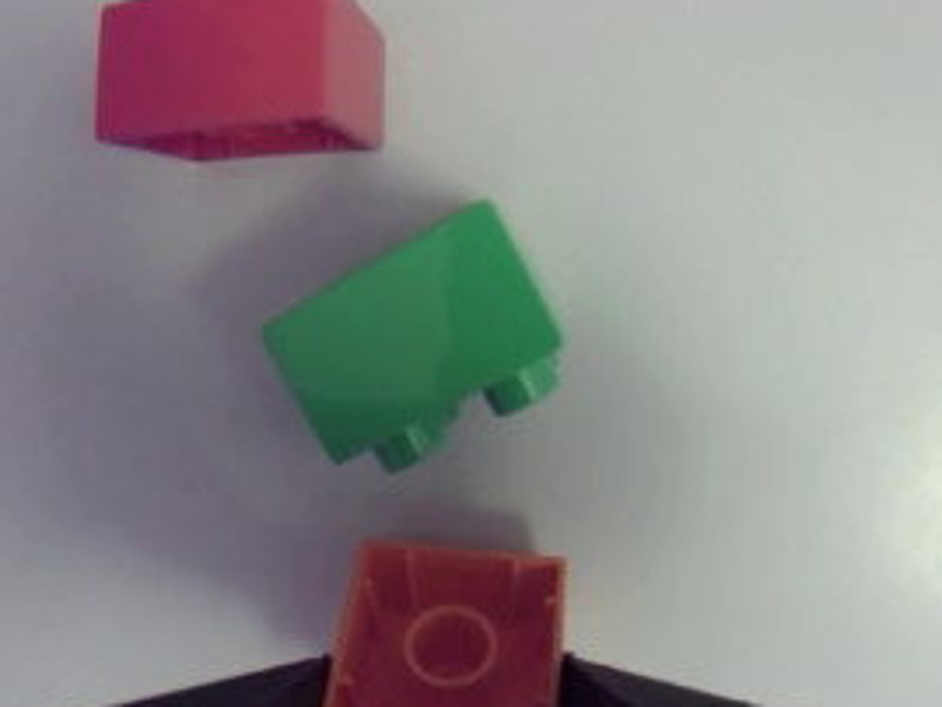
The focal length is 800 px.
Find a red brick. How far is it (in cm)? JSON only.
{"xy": [243, 61], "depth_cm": 8.3}
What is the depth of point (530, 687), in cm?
13.0
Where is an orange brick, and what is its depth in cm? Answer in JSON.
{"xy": [442, 666], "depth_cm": 13.3}
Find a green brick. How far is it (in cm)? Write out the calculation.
Location: (411, 334)
Endpoints: (307, 415), (534, 283)
Size in the image = √((534 − 307)² + (415 − 283)²) = 263 px
Actual size ≈ 3.1 cm
Depth = focal length × actual size / size in the image = 800 × 3.1 / 263 = 9.4 cm
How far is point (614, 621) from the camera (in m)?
0.130
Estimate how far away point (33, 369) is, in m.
0.131
